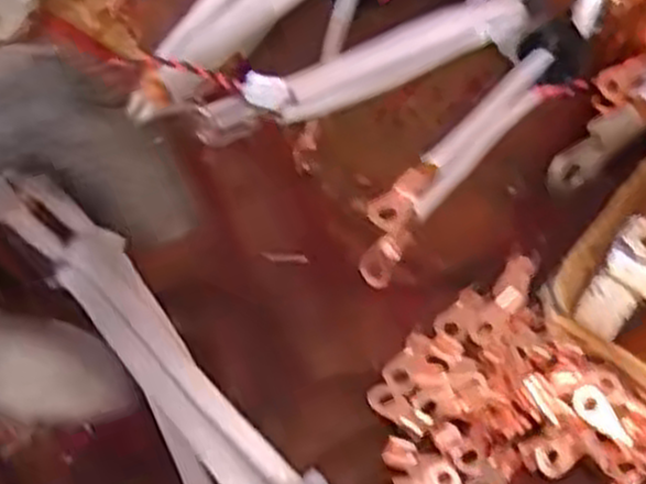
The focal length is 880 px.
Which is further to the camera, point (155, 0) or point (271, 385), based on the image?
point (155, 0)

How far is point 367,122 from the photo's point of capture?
380mm

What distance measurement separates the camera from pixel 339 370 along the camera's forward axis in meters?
0.318

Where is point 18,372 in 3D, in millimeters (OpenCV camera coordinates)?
(-61, 26, 177)

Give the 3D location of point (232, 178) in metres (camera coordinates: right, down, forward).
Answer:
(-0.036, -0.025, 0.356)

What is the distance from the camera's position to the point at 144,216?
23.8cm

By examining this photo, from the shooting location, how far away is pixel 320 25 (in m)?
0.403

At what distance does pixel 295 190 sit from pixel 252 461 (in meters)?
0.146

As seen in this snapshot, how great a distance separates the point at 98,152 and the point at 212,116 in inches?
4.75

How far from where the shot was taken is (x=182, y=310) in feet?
1.065

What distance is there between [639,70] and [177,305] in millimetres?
218

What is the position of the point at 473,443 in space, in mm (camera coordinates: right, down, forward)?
(52, 70, 299)

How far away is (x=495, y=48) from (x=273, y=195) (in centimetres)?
11.5

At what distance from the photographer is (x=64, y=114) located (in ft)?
0.618

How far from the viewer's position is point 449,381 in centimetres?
31.1

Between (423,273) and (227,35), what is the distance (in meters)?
0.133

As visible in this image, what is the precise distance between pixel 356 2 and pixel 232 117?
0.399 ft

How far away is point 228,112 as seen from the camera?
0.317 m

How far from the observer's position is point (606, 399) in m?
0.308
